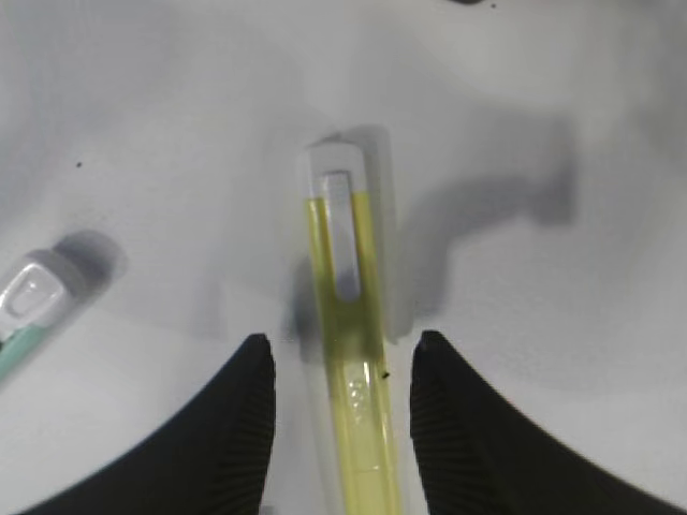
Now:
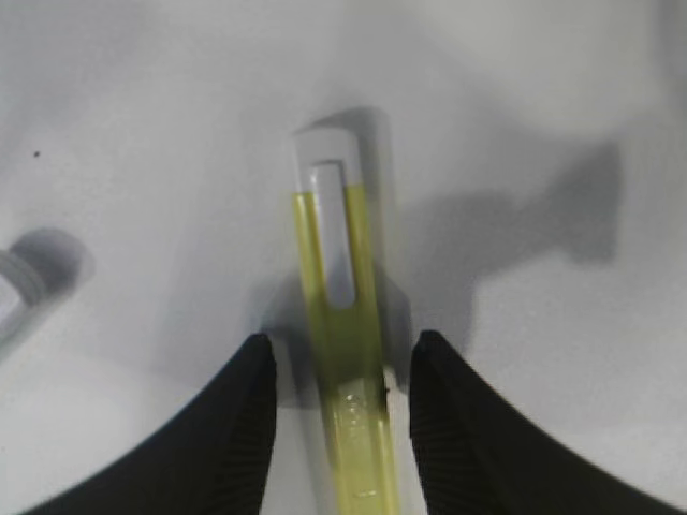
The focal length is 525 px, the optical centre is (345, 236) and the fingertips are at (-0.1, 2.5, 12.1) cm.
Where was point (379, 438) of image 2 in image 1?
[380, 416]
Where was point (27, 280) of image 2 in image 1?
[70, 274]
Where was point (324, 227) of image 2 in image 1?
[334, 228]
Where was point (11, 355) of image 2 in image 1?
[50, 344]
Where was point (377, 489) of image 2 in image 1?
[378, 464]
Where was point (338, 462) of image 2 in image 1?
[343, 440]
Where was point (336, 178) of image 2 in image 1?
[345, 186]
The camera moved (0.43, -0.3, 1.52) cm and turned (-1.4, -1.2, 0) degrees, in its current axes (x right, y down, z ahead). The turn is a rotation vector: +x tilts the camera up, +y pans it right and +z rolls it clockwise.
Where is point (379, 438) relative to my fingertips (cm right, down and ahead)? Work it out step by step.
Match in image 1: (380, 416)
Lens distortion: small
With the camera's turn undone = (380, 416) rotated by (1.4, 1.2, 0) degrees = (391, 402)
Disparity in y = 402 - 438 = -36 px
Pixels from centre = 402 - 236 = 166 px
Depth = (focal length × move down - pixels from centre × move ahead) / disparity = (525 × (-0.3) - 166 × 1.52) / (-36) = (-157.5 - 252.32) / (-36) = -409.82 / (-36) = 11.4 cm
Right of the camera = (x - centre x) × depth / focal length = (379 - 345) × 11.4 / 525 = 0.7 cm
Down from the camera = (y - centre y) × depth / focal length = (438 - 236) × 11.4 / 525 = 4.4 cm
Offset = (right, down, depth) - fingertips = (0.7, 4.4, 11.4) - (-0.1, 2.5, 12.1) = (0.8, 1.9, -0.7) cm
If I closed now, would that point be between the fingertips? maybe
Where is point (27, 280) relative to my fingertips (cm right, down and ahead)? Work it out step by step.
Match in image 1: (70, 274)
Lens distortion: small
With the camera's turn undone = (70, 274) rotated by (1.4, 1.2, 0) degrees = (84, 261)
Disparity in x = 84 - 27 = 57 px
Pixels from centre = 84 - 345 = -261 px
Depth = (focal length × move right - pixels from centre × move ahead) / disparity = (525 × 0.43 - (-261) × 1.52) / 57 = (225.75 - (-396.72)) / 57 = 622.47 / 57 = 10.9 cm
Right of the camera = (x - centre x) × depth / focal length = (27 - 345) × 10.9 / 525 = -6.6 cm
Down from the camera = (y - centre y) × depth / focal length = (280 - 236) × 10.9 / 525 = 0.9 cm
Offset = (right, down, depth) - fingertips = (-6.6, 0.9, 10.9) - (-0.1, 2.5, 12.1) = (-6.5, -1.6, -1.2) cm
If I closed now, would that point be between the fingertips? no
